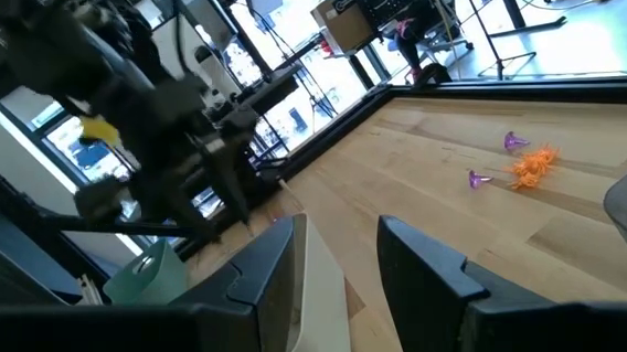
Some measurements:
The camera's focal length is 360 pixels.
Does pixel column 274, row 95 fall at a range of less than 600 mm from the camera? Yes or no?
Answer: No
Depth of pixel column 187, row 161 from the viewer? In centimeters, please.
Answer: 32.1 cm
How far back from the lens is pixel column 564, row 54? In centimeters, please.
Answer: 228.0 cm
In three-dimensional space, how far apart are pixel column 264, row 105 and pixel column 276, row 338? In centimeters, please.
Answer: 114.4 cm
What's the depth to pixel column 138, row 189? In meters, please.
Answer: 0.298 m
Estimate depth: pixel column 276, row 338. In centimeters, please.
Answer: 7.5 cm
